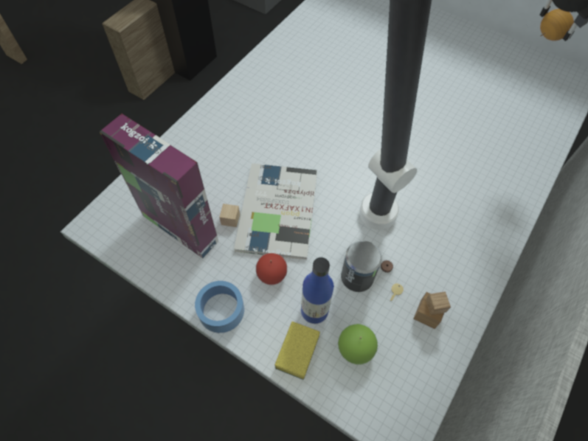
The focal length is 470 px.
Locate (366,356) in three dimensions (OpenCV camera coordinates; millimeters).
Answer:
(139, 261, 908)

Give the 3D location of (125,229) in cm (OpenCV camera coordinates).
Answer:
(-39.6, 2.2, 110.9)

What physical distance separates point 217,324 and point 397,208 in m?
0.487

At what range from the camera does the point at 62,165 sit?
1949mm

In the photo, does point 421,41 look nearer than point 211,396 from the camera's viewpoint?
Yes

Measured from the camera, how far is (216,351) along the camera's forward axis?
1572mm

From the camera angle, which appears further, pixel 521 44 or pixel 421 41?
pixel 521 44

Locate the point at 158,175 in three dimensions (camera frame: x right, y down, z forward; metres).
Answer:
(-0.242, -0.080, 0.843)

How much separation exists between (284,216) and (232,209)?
0.124 metres

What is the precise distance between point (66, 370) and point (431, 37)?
5.167 ft

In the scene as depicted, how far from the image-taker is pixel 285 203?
1133mm

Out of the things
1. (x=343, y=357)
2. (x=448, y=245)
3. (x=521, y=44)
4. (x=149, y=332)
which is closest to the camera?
(x=343, y=357)

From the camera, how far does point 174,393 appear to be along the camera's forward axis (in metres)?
1.503

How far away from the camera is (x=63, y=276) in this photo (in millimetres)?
1701

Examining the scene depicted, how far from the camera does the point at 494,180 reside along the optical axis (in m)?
1.193

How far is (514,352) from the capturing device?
1.010 m

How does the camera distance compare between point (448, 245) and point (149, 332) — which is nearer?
point (448, 245)

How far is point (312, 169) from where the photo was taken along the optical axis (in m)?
1.204

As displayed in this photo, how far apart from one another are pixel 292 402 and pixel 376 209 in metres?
0.756

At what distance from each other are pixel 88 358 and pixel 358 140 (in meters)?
1.121

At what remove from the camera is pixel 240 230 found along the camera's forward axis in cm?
109.5

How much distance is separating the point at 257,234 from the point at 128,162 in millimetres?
332

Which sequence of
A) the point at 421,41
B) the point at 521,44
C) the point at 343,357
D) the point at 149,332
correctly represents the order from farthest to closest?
the point at 149,332 → the point at 521,44 → the point at 343,357 → the point at 421,41
